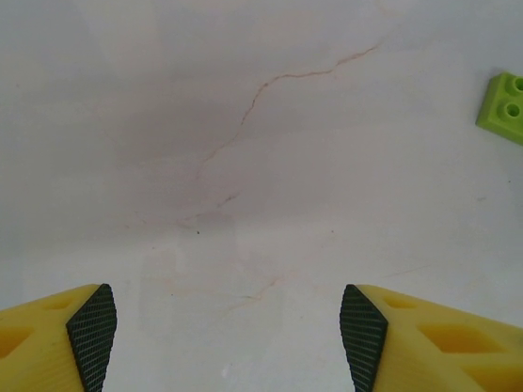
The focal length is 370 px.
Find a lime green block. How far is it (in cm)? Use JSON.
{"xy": [500, 115], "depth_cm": 19.4}
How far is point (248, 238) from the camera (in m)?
0.19
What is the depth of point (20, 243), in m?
0.18
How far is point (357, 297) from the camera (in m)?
0.08
